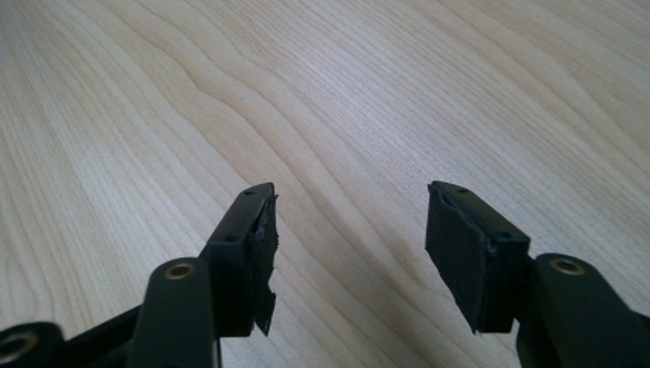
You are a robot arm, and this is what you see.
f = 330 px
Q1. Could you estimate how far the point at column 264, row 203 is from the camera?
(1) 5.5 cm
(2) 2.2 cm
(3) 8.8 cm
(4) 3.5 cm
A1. (3)

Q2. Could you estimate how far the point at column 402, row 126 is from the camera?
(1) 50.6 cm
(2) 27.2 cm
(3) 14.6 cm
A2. (3)

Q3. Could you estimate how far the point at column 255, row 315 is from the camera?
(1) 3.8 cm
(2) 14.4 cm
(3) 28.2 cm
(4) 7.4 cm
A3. (4)

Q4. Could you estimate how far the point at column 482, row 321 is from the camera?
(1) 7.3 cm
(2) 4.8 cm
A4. (1)

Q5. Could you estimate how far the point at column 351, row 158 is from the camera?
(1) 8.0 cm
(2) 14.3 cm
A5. (2)

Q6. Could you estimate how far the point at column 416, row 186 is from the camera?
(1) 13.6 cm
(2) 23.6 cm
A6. (1)

